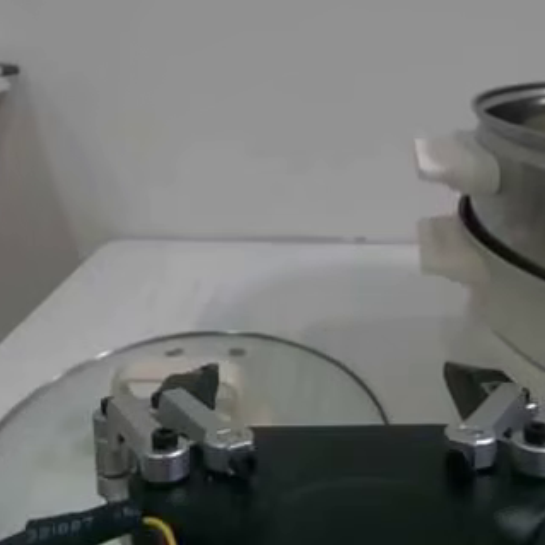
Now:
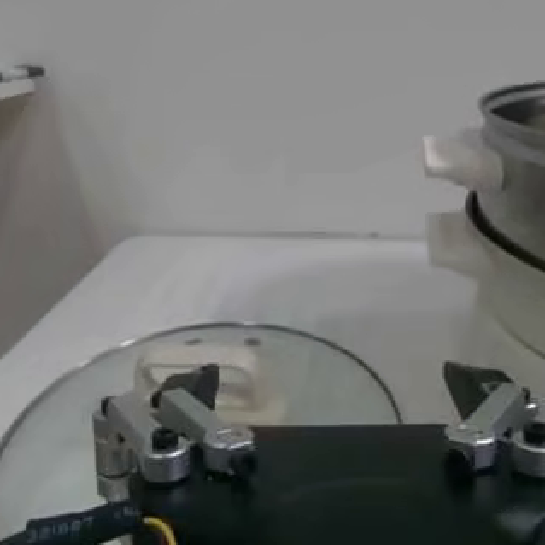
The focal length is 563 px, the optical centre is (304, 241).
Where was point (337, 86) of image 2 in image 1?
[323, 86]
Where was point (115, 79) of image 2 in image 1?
[93, 78]
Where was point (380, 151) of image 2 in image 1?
[367, 153]
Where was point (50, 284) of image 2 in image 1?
[27, 290]
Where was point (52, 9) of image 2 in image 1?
[27, 5]
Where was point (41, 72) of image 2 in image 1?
[16, 70]
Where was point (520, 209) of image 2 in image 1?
[516, 213]
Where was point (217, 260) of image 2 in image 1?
[200, 265]
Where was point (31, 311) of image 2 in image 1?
[7, 318]
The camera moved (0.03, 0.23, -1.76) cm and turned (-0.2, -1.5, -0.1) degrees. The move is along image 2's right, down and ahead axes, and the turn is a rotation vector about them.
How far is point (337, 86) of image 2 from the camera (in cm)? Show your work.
In image 1: (323, 86)
Lens distortion: small
Without the rotation = (323, 86) rotated by (0.2, 1.5, 0.1) degrees = (338, 84)
Shift in y = 84 - 86 = -2 px, too small to triangulate
Depth by eye ≈ 65.5 cm
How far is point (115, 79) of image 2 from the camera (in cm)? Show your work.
In image 1: (93, 78)
Lens distortion: small
Without the rotation = (93, 78) rotated by (0.2, 1.5, 0.1) degrees = (110, 77)
Shift in x = 110 - 115 = -5 px, too small to triangulate
Depth by eye ≈ 68.4 cm
